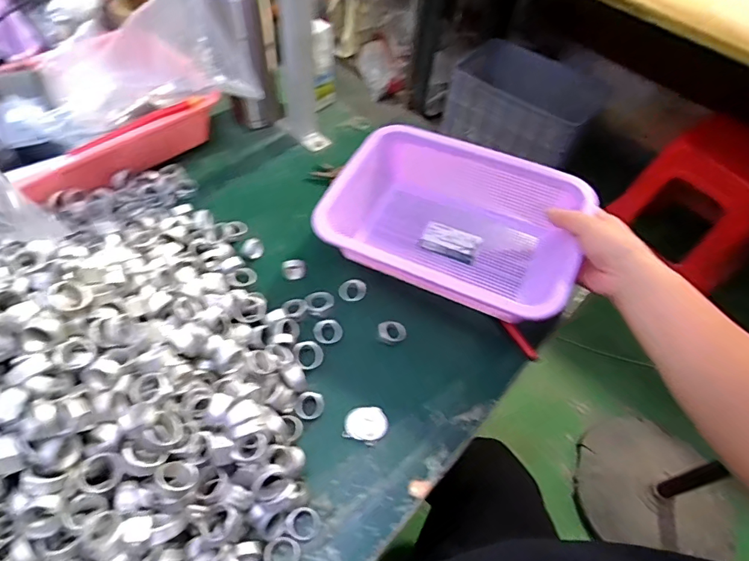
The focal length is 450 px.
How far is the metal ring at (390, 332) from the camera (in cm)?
48.0
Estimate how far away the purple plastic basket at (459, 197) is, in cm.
50.7
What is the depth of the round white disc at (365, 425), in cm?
42.5
